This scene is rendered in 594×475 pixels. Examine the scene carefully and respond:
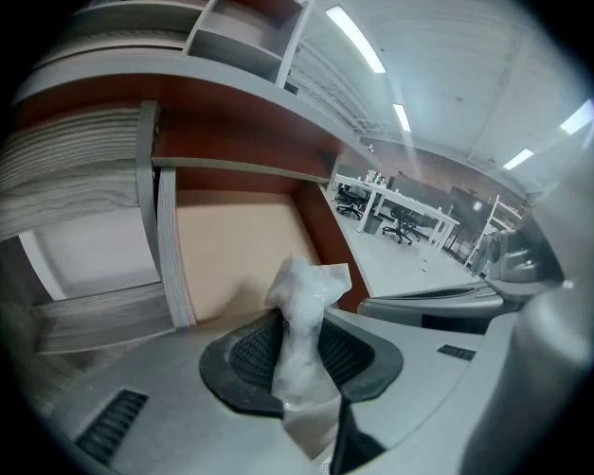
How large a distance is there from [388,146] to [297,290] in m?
5.687

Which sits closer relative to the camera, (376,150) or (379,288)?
(379,288)

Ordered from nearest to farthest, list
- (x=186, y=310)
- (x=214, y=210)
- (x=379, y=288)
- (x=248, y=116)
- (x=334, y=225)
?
(x=186, y=310), (x=248, y=116), (x=214, y=210), (x=334, y=225), (x=379, y=288)

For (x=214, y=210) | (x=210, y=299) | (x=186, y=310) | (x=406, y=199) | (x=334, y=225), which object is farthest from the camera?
(x=406, y=199)

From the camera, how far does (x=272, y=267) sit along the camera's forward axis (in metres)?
0.172

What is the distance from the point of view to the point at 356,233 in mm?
2259

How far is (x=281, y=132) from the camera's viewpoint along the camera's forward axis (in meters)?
0.135

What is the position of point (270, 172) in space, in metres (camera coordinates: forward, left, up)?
(0.146, 0.029, 0.071)

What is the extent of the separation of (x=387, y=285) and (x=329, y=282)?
4.788ft

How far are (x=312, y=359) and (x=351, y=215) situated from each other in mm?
3476

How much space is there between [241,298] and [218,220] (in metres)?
0.091

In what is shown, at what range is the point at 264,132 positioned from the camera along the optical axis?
0.421 ft

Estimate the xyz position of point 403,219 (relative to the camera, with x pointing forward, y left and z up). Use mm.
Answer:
(2308, -1993, 330)

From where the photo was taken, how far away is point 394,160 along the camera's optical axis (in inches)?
149.20

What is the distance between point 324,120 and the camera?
0.096 metres

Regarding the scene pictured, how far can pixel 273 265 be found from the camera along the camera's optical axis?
173 mm

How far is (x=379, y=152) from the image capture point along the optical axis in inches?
159.85

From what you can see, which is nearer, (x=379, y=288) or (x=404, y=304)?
(x=404, y=304)

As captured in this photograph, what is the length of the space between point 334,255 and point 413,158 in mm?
5357

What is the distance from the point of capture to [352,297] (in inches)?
7.42

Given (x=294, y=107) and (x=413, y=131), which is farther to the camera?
(x=413, y=131)

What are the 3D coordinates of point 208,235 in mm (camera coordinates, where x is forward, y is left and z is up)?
(140, 95, 3)

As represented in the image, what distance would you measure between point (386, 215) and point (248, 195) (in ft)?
16.056
